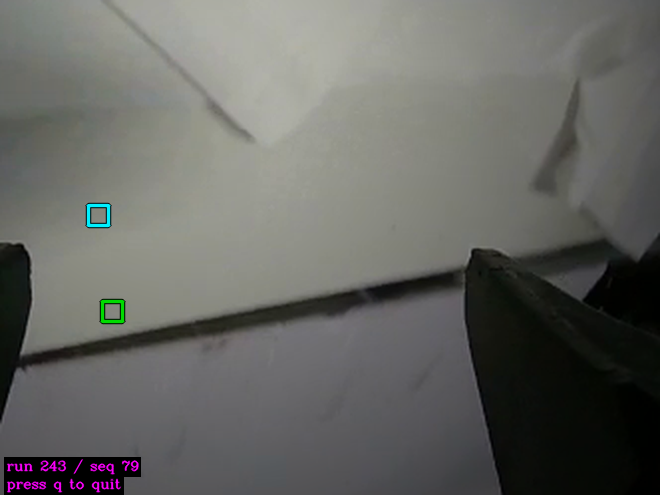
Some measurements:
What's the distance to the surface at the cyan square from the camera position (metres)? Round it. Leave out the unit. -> 0.25
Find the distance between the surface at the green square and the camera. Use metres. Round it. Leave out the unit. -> 0.29
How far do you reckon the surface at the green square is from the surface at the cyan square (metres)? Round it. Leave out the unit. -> 0.05
